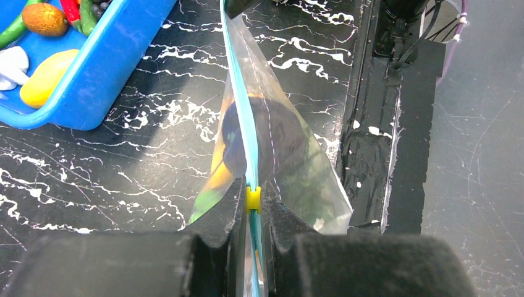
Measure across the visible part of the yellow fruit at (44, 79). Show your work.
Physical span ≈ 10.1 cm
Opposite edges: (26, 103), (66, 50)
Apparent span = √((66 − 26)² + (103 − 50)²) = 66 px
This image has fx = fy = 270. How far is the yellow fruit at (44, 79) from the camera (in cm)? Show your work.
Depth = focal length × physical span ÷ apparent span = 270 × 10.1 ÷ 66 = 41.3 cm
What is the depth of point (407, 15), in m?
0.440
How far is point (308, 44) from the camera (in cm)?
45.7
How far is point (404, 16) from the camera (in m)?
0.443
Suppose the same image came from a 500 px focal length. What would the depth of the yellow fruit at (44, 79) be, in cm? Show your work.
Depth = focal length × physical span ÷ apparent span = 500 × 10.1 ÷ 66 = 76.5 cm
